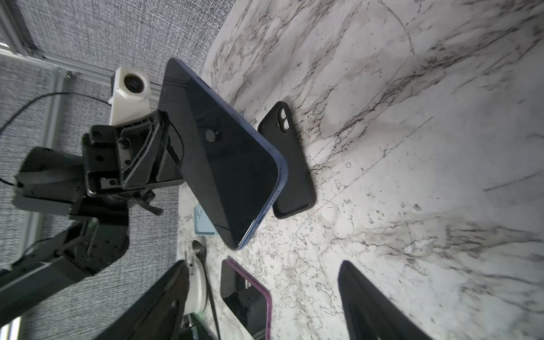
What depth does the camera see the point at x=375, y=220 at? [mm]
172 mm, roughly.

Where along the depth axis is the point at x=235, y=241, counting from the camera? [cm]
It's 12.0 cm away.

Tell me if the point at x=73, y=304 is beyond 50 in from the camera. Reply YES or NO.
NO

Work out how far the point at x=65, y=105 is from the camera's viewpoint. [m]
Somewhere near 0.650 m.

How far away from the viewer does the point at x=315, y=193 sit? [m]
Looks like 0.228 m.

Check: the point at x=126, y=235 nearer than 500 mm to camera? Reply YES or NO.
YES

